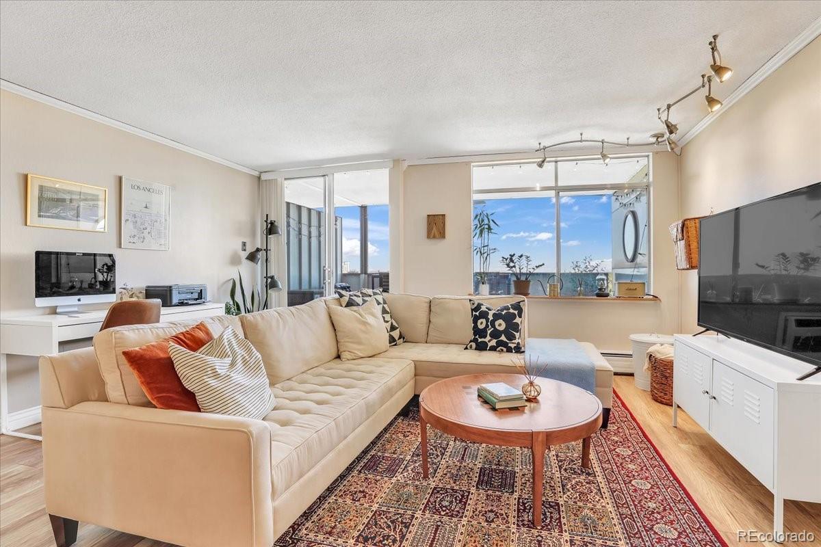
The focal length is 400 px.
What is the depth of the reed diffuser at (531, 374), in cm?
285.4
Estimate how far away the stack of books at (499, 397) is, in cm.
204.7
